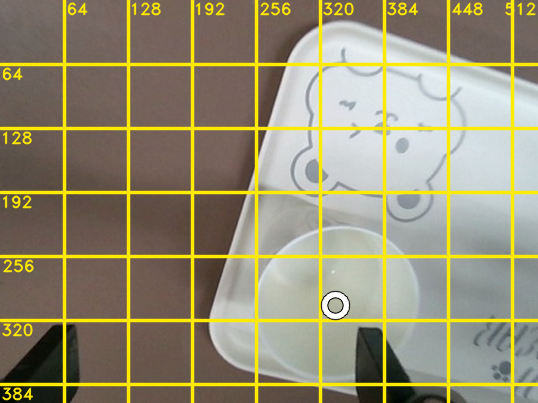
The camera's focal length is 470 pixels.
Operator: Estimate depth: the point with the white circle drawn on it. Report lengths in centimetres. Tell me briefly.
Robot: 29.8 cm.
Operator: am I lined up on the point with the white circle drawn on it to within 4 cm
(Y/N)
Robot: N
